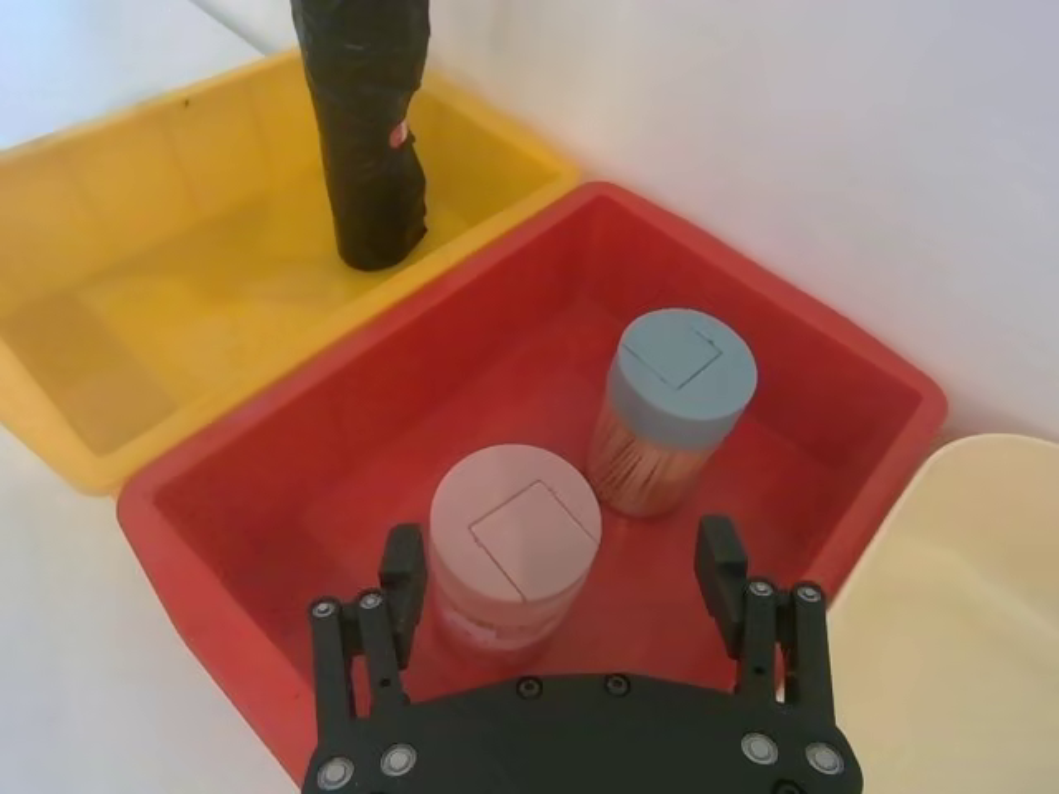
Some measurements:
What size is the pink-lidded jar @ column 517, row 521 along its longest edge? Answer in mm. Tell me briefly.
Probably 68 mm.
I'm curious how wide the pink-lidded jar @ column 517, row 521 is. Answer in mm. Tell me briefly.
It's about 45 mm across.
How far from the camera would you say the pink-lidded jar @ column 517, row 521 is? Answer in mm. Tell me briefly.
Approximately 185 mm.
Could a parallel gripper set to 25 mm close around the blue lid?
No
